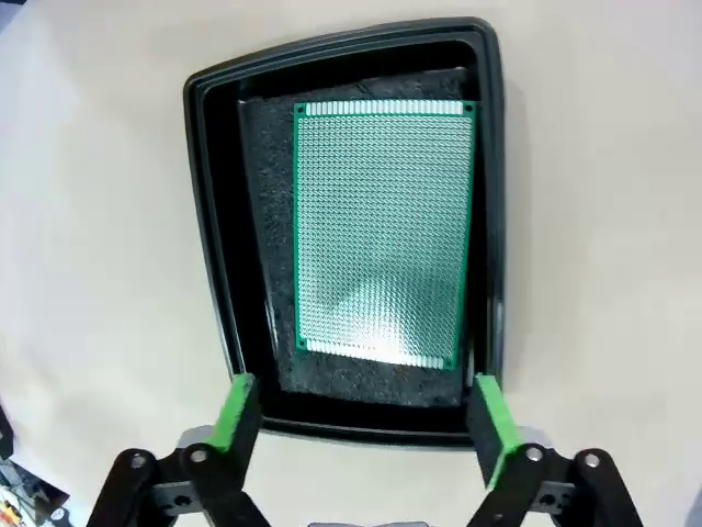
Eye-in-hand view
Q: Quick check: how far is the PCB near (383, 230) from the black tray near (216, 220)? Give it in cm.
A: 7.8
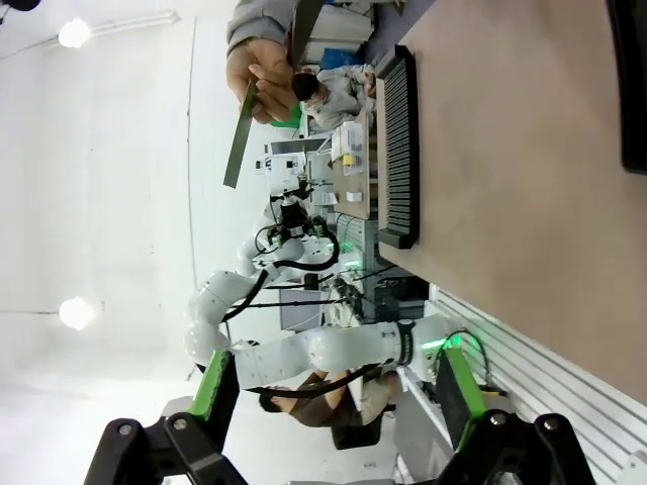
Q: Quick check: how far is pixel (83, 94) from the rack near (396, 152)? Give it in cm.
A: 586.0
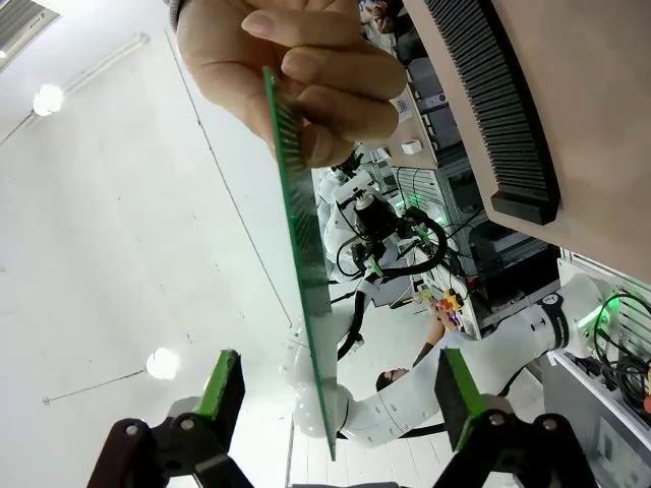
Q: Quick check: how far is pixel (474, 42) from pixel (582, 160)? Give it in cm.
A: 25.8
